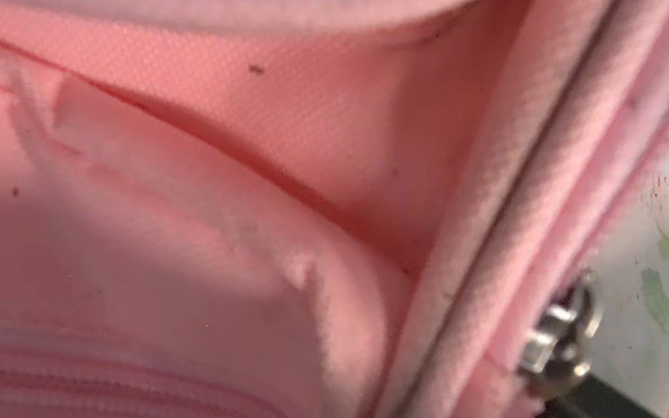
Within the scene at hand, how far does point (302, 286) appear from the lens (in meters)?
0.07

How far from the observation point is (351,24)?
0.178ft

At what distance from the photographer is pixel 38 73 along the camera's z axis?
0.253ft

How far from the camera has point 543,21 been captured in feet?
0.19

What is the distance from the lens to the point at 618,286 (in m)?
0.34

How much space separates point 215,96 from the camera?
0.253ft
